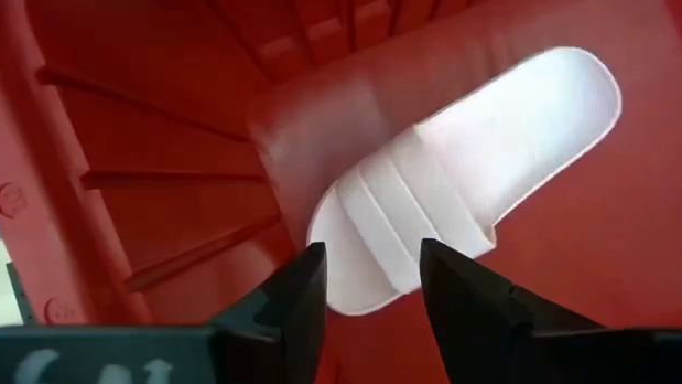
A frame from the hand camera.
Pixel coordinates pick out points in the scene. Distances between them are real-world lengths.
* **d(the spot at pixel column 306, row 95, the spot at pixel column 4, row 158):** 0.23m
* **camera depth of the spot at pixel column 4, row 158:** 0.10m
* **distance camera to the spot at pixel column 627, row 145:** 0.29m
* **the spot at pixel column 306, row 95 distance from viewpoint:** 0.30m
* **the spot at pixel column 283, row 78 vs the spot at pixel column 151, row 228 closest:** the spot at pixel column 151, row 228
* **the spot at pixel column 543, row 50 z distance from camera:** 0.29m
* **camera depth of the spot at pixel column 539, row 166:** 0.27m
